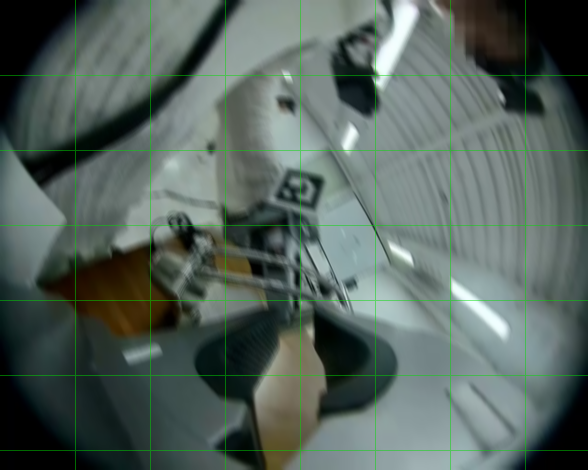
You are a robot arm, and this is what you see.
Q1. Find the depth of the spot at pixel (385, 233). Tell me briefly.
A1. 3.52 meters or so.

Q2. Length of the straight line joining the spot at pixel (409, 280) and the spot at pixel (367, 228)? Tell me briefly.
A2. Somewhere around 2.30 meters.

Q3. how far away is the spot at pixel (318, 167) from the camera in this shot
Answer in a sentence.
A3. The spot at pixel (318, 167) sits about 4.10 meters away.

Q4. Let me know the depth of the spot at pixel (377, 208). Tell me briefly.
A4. Somewhere near 3.75 meters.

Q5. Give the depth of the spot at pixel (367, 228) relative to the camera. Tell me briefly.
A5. About 1.90 meters from the camera.

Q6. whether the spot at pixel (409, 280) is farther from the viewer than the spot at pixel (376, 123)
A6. yes

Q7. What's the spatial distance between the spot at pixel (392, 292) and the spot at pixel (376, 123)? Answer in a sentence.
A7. It comes to 3.82 meters.

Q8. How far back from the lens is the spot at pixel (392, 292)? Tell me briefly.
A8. Close to 3.01 meters.

